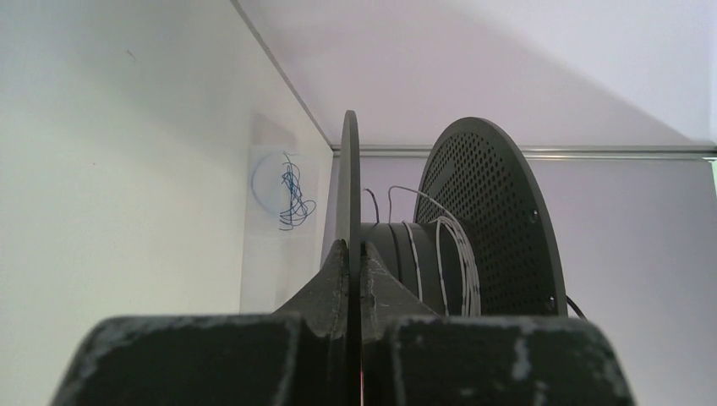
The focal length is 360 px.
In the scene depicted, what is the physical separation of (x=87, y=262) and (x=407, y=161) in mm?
808

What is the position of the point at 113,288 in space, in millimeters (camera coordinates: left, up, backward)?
(232, -79, -339)

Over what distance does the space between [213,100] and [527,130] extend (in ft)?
2.326

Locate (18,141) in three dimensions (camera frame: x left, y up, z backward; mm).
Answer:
(246, 45, -259)

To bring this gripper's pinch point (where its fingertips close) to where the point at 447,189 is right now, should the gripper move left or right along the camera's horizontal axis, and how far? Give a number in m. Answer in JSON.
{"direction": "right", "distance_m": 0.055}

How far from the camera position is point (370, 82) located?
0.712 m

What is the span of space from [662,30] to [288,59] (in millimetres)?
590

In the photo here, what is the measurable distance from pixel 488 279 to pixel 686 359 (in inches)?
37.84

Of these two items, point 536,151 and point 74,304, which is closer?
point 74,304

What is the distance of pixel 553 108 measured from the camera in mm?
757

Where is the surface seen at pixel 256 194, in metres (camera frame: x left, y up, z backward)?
(0.163, 0.014, -0.570)

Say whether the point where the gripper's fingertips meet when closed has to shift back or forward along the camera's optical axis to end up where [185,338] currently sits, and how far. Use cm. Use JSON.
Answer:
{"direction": "back", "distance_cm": 11.7}

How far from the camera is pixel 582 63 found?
61.0cm

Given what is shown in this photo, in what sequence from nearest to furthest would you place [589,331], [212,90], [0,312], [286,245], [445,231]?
[589,331] < [445,231] < [0,312] < [212,90] < [286,245]

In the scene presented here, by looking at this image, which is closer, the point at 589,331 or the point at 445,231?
the point at 589,331

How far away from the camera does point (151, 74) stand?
375 mm

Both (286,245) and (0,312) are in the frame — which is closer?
(0,312)

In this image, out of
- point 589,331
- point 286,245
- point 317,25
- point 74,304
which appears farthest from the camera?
point 286,245

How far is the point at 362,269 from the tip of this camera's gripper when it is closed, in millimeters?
40

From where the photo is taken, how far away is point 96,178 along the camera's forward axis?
319 millimetres

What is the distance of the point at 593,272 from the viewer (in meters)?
0.874

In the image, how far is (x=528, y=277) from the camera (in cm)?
14.6

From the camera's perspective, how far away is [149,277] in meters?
0.381

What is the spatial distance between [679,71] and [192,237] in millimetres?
811

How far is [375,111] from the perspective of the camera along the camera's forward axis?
2.705ft

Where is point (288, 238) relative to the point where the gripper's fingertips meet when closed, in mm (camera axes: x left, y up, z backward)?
(131, -45, -525)
